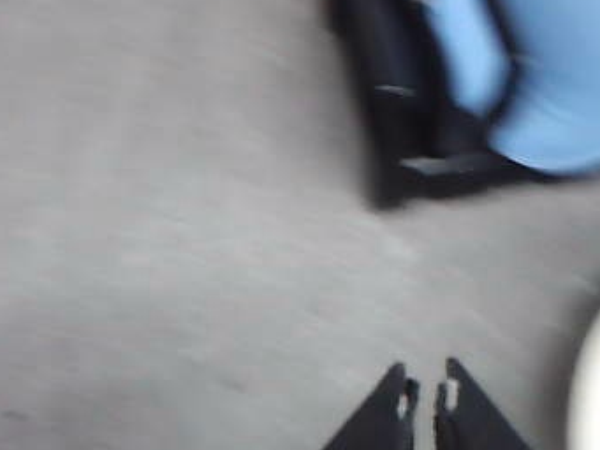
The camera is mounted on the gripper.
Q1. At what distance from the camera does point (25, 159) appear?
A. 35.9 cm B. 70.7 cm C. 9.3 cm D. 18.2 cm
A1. A

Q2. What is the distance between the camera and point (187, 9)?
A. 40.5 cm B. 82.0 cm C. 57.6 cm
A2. A

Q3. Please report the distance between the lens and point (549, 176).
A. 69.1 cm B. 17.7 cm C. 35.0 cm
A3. C

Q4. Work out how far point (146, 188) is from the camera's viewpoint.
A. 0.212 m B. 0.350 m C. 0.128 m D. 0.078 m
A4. B

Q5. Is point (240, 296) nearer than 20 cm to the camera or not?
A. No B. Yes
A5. A

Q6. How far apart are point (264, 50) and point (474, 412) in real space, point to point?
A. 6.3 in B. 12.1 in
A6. B

